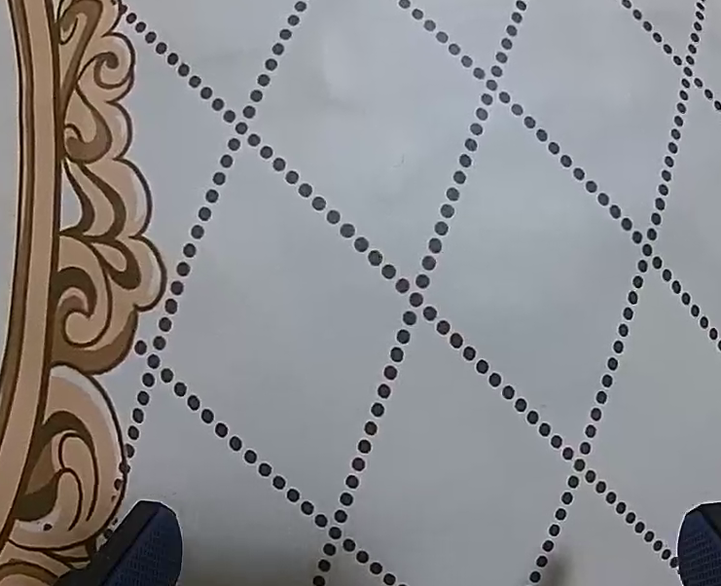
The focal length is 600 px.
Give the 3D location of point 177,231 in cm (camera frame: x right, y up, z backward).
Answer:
(-4.6, 1.6, -14.6)

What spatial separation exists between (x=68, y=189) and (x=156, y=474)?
3.05 inches

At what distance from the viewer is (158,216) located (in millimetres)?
146

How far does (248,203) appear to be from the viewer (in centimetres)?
14.8

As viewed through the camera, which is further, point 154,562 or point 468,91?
point 468,91

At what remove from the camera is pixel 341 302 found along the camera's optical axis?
148mm

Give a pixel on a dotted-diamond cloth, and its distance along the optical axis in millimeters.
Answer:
(483, 161), 152 millimeters

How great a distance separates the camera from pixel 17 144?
5.70 inches

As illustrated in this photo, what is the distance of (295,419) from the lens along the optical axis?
0.145 m

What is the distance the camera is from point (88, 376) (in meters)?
0.142

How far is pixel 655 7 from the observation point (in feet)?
0.525

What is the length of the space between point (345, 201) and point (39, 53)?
0.102 metres

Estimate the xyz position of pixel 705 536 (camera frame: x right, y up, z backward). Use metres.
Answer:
(0.063, -0.045, -0.091)

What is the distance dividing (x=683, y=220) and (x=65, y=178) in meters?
0.172

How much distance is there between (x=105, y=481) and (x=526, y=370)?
11.4cm

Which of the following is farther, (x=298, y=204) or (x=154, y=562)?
(x=298, y=204)

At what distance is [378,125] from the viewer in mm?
151
